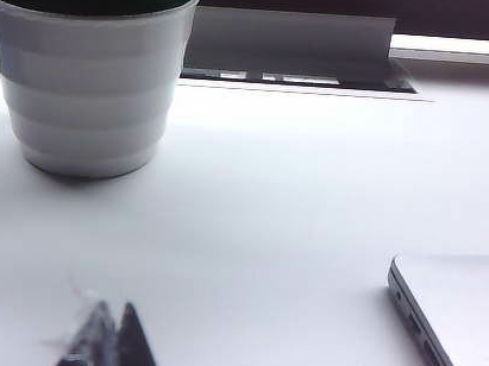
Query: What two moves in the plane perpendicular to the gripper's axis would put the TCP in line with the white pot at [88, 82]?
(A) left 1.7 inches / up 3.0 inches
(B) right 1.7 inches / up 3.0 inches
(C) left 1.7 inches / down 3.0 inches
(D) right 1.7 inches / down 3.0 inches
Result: C
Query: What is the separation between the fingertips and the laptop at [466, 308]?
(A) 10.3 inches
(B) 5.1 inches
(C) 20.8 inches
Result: A
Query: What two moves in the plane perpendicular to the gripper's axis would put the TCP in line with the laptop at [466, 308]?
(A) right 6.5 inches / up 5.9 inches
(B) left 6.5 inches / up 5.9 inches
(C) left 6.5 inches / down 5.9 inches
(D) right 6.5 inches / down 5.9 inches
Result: D
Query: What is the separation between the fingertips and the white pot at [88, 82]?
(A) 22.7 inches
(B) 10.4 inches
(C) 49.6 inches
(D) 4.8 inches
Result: B
